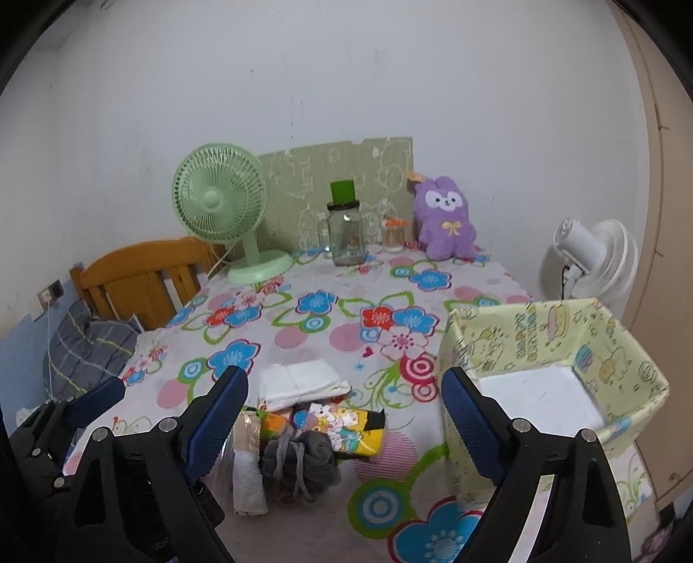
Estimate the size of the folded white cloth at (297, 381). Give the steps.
Physical size ≈ 8.6 cm
Endpoints: (258, 391), (338, 372)
Apparent size = sqrt((338 - 258)^2 + (391 - 372)^2) = 82 px
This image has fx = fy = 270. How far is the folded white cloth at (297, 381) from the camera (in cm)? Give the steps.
Distance from the camera = focal length * physical size / apparent size = 270 * 8.6 / 82 = 28.3 cm
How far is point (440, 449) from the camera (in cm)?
20.4
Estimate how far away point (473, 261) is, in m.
0.544
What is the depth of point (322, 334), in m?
0.385
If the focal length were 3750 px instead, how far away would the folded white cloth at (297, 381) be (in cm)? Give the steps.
Distance from the camera = focal length * physical size / apparent size = 3750 * 8.6 / 82 = 393.3 cm
